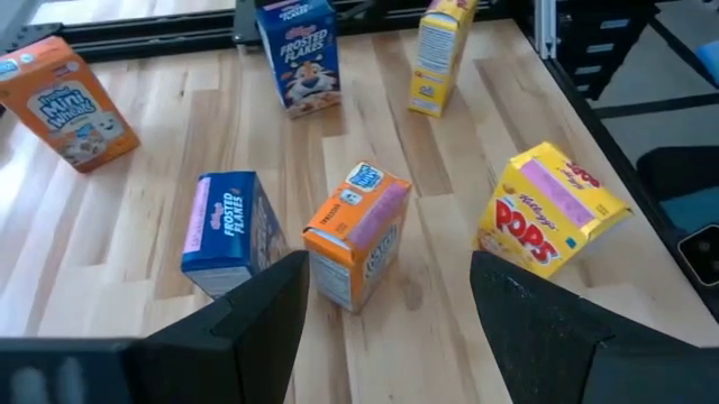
Approach-axis distance from fingertips to the yellow cereal box seen at (553, 208), please. Measure in inches.
5.1 inches

whats the distance to the orange box seen at (53, 94) from the gripper fingers
Measure in inches.
16.1 inches

what correction lines the end effector up with the blue cereal box seen at (296, 21)? horizontal and vertical
Measure in inches.
3.0 inches left and 4.1 inches up

